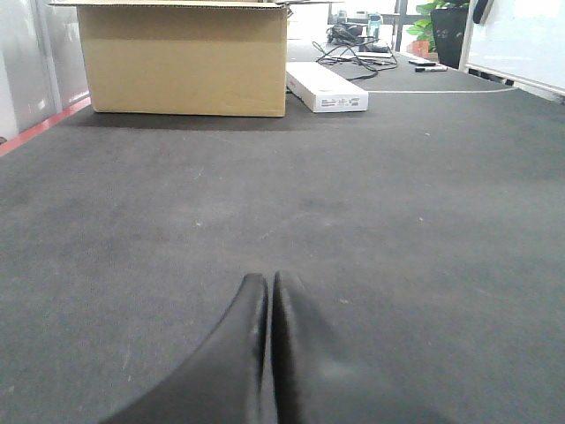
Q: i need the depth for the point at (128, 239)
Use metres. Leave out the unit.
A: 0.501
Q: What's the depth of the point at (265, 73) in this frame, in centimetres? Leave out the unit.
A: 100.8
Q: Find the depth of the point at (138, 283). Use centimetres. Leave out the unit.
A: 42.3
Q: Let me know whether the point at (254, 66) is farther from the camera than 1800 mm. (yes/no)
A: No.
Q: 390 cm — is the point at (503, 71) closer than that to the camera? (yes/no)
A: Yes.
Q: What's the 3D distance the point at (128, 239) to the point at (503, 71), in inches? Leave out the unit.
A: 59.9
